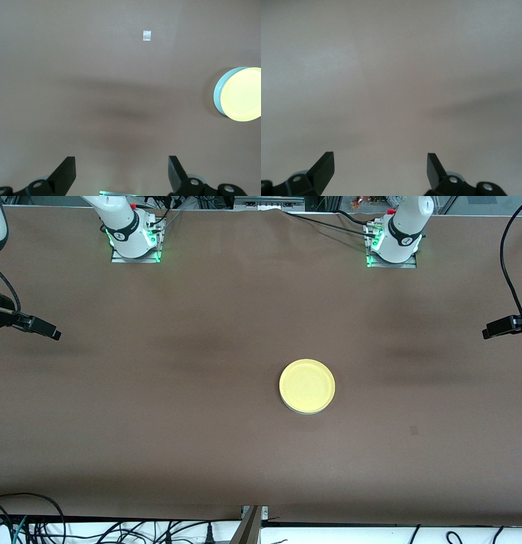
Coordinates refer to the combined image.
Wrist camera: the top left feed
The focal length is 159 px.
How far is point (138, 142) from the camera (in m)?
0.605
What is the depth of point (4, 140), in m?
0.597
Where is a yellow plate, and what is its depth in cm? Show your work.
Position in the image: (244, 95)
Endpoints: (240, 71), (240, 121)
Size in the image = 121 − 71 = 50 px
Physical size ≈ 16.8 cm
Distance from the camera = focal length × physical size / size in the image = 159 × 16.8 / 50 = 53.4 cm
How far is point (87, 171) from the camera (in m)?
0.642
